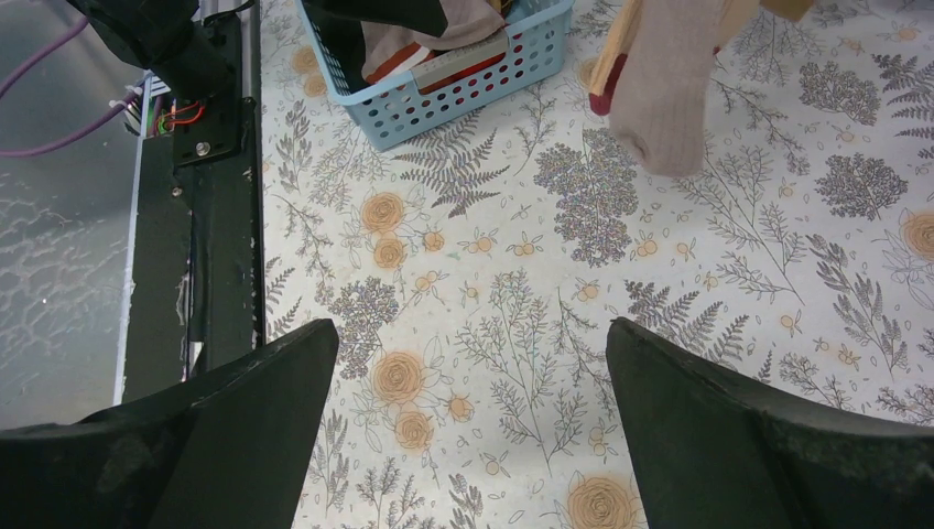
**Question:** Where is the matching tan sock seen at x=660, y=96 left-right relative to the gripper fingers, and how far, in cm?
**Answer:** 9.8 right

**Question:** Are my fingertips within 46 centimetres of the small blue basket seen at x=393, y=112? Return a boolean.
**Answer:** True

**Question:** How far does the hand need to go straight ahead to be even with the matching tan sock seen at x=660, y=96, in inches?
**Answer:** 5.7

